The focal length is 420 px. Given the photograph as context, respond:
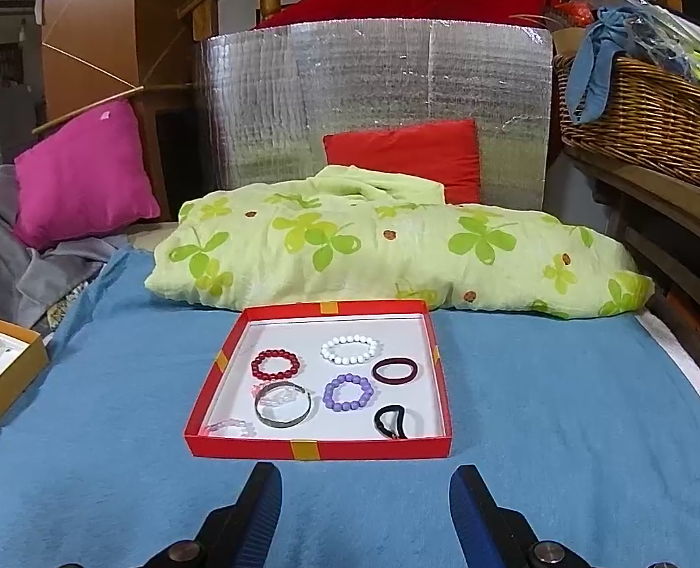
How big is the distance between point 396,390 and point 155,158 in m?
0.95

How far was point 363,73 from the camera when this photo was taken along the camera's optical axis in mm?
1045

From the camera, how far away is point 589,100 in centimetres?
63.7

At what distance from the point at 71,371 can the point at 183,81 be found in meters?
0.94

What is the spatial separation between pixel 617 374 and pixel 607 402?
0.07m

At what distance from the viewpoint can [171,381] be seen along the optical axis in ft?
1.64

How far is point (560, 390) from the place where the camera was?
1.445ft

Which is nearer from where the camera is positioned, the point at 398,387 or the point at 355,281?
the point at 398,387

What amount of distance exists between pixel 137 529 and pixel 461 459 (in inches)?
12.59

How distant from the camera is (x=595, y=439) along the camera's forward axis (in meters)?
0.36

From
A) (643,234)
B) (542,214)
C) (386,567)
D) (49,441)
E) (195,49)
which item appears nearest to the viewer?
(386,567)

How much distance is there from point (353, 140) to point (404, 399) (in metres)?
0.85

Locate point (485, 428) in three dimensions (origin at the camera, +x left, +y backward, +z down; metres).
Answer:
(-0.141, -0.394, 0.147)

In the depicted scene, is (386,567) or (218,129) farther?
(218,129)

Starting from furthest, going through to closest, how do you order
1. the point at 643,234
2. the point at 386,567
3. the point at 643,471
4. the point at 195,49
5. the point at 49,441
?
the point at 195,49
the point at 643,234
the point at 49,441
the point at 643,471
the point at 386,567

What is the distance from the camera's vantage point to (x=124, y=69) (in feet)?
2.95

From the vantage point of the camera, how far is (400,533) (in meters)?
0.29

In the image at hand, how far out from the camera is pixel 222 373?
491mm

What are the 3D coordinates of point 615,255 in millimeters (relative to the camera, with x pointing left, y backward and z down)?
(-474, -640, -72)

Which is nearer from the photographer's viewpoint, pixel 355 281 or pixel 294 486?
pixel 294 486

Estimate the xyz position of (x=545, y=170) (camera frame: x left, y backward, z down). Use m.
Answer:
(-0.544, -1.056, -0.343)

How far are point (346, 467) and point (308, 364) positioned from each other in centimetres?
16.9

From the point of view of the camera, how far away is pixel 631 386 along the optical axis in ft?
1.42
